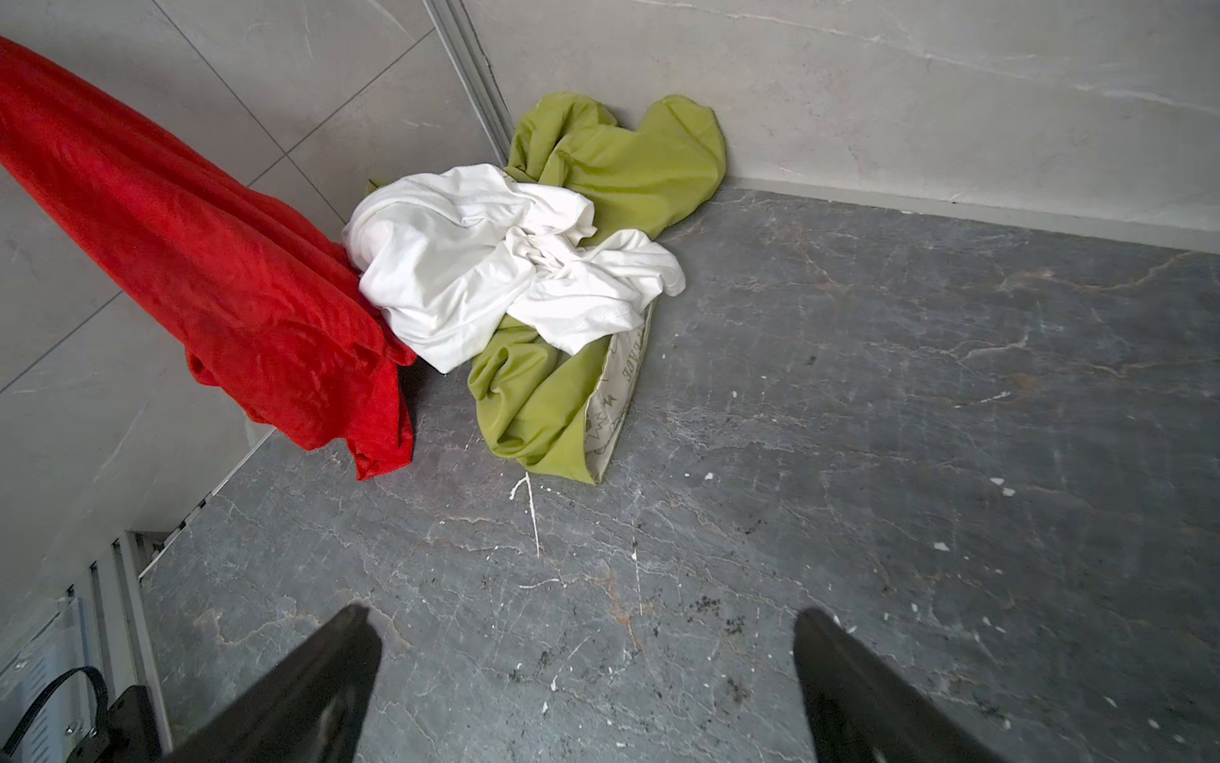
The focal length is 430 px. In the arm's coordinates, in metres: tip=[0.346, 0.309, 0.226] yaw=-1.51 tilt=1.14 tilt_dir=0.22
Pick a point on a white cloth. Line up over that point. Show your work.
White cloth: pixel (459, 242)
Spot straight below the gripper: (692, 688)
Error right in the image ≈ -0.155 m
Error up in the image ≈ 0.327 m
Image right, in the arm's axes = (cos(yaw), sin(yaw)) = (cos(-1.51), sin(-1.51)) = (0.061, -0.998)
Image up, in the arm's axes = (-sin(yaw), cos(yaw)) = (0.998, 0.061)
Move = error right × image right + error up × image up = -0.155 × (0.061, -0.998) + 0.327 × (0.998, 0.061) = (0.317, 0.175) m
Target = tip + move = (0.346, 0.309) + (0.317, 0.175) = (0.663, 0.484) m
Distance to move = √(0.317² + 0.175²) = 0.362 m
Lined up before the move (within 0.02 m)? 0.362 ≥ 0.02, so no
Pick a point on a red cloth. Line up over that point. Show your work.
Red cloth: pixel (239, 276)
Spot straight below the gripper: (692, 688)
Error right in the image ≈ -0.282 m
Error up in the image ≈ 0.241 m
Image right, in the arm's axes = (cos(yaw), sin(yaw)) = (cos(-1.51), sin(-1.51)) = (0.061, -0.998)
Image up, in the arm's axes = (-sin(yaw), cos(yaw)) = (0.998, 0.061)
Move = error right × image right + error up × image up = -0.282 × (0.061, -0.998) + 0.241 × (0.998, 0.061) = (0.223, 0.296) m
Target = tip + move = (0.346, 0.309) + (0.223, 0.296) = (0.569, 0.605) m
Distance to move = √(0.223² + 0.296²) = 0.371 m
Lined up before the move (within 0.02 m)? 0.371 ≥ 0.02, so no
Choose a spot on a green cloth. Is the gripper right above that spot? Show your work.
Green cloth: pixel (645, 173)
Spot straight below the gripper: (692, 688)
Error right in the image ≈ 0.024 m (measured in the arm's xy plane; from this camera angle, the point appears left of the landing spot)
Error up in the image ≈ 0.421 m
Image right, in the arm's axes = (cos(yaw), sin(yaw)) = (cos(-1.51), sin(-1.51)) = (0.061, -0.998)
Image up, in the arm's axes = (-sin(yaw), cos(yaw)) = (0.998, 0.061)
Move = error right × image right + error up × image up = 0.024 × (0.061, -0.998) + 0.421 × (0.998, 0.061) = (0.422, 0.002) m
Target = tip + move = (0.346, 0.309) + (0.422, 0.002) = (0.768, 0.311) m
Distance to move = √(0.422² + 0.002²) = 0.422 m
Lined up (within 0.02 m)? 0.422 ≥ 0.02, so no
